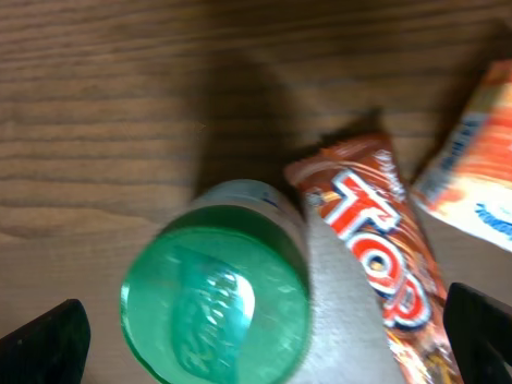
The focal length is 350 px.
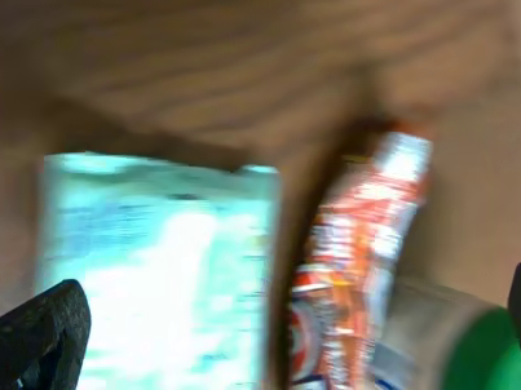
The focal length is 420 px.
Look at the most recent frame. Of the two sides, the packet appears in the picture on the right.
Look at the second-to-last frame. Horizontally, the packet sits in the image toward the right.
